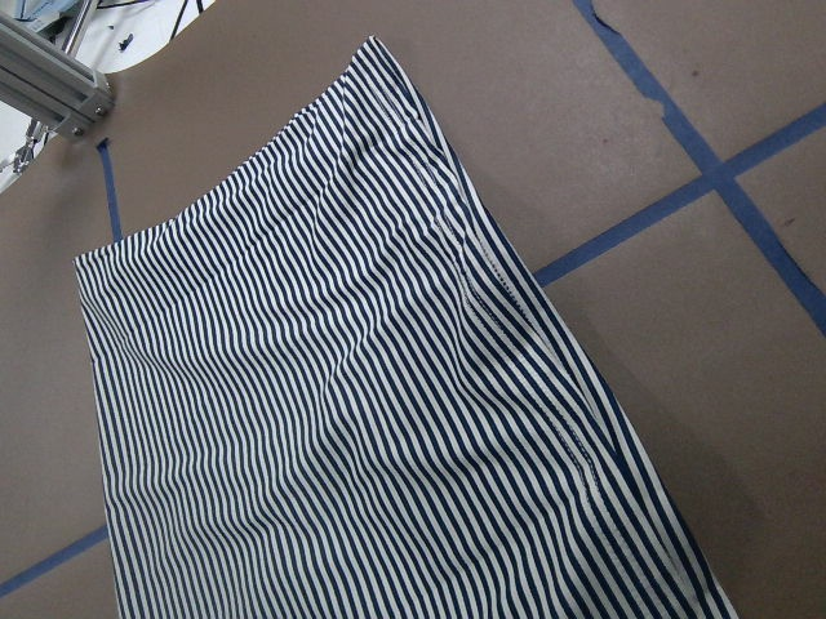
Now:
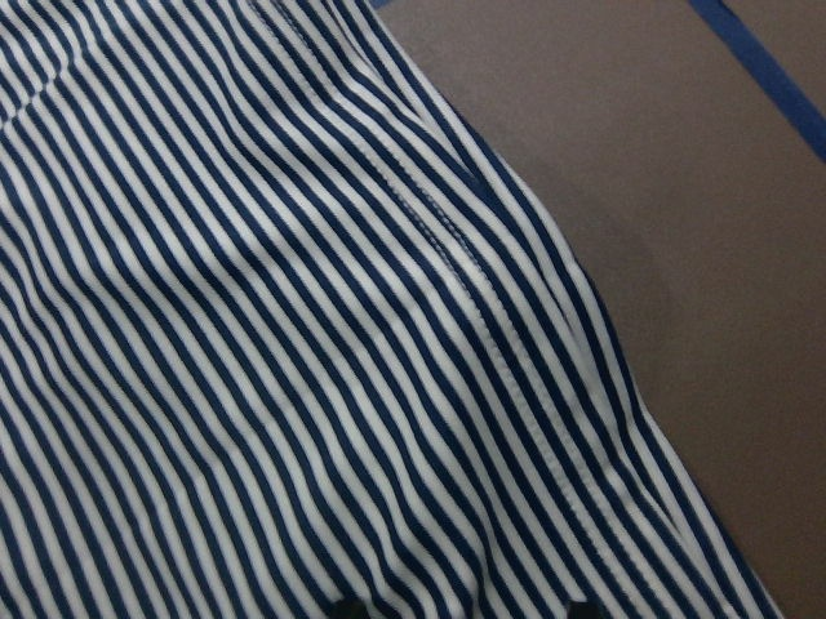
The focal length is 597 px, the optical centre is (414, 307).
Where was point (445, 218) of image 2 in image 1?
[585, 445]
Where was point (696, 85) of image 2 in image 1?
[782, 346]
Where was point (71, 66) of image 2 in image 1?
[375, 326]
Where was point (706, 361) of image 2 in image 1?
[772, 562]
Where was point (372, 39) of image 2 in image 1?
[544, 313]
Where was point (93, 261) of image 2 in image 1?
[388, 448]
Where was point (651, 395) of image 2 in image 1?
[727, 580]
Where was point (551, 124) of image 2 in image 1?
[667, 372]
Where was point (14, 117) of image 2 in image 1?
[347, 355]
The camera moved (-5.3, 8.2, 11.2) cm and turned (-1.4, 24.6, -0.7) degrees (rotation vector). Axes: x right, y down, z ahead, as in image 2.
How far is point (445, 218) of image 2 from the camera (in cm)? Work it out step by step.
Same point in image 1: (585, 445)
Lens distortion: small
Corrected for the turn = (585, 445) rotated by (1.4, -24.6, 0.7) degrees = (322, 426)
Disparity in y = 426 - 218 = 208 px
Pixels from centre = 426 - 307 = 119 px
Depth = (focal length * move down - pixels from centre * move ahead) / disparity = (597 * 8.2 - 119 * 11.2) / 208 = (4895.4 - 1332.8) / 208 = 3562.6 / 208 = 17.1 cm
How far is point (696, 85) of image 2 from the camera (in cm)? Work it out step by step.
Same point in image 1: (782, 346)
Lens distortion: small
Corrected for the turn = (782, 346) rotated by (1.4, -24.6, 0.7) degrees = (487, 329)
Disparity in y = 329 - 85 = 244 px
Pixels from centre = 329 - 307 = 22 px
Depth = (focal length * move down - pixels from centre * move ahead) / disparity = (597 * 8.2 - 22 * 11.2) / 244 = (4895.4 - 246.4) / 244 = 4649 / 244 = 19.1 cm
